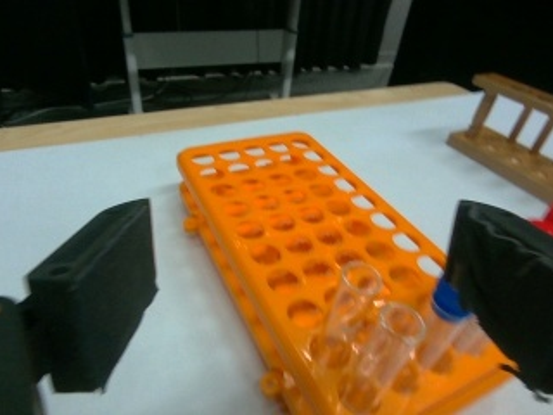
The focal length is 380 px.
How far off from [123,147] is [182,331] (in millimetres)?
234

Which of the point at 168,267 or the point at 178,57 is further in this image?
the point at 178,57

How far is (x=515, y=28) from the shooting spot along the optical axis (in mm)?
1102

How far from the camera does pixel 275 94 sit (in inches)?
83.74

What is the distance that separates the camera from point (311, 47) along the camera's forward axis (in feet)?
7.819

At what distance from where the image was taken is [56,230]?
0.923 ft

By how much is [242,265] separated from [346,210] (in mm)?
94

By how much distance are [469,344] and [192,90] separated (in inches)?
83.47

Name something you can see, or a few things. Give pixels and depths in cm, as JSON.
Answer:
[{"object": "orange rack", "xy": [280, 215], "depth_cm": 25.0}, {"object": "blue-capped tube", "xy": [444, 312], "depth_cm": 13.1}]

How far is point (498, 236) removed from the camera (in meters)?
0.080

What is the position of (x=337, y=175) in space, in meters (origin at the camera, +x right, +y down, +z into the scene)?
(0.048, -0.025, 0.296)

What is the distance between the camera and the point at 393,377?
0.471 feet

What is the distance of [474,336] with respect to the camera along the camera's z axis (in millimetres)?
170

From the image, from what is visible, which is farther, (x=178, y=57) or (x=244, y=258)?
(x=178, y=57)

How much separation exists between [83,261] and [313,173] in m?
0.242

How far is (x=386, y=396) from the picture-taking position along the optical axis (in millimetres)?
159

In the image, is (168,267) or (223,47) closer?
(168,267)

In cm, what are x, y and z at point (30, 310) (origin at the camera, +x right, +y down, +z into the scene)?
(-4.2, 1.8, 6.3)
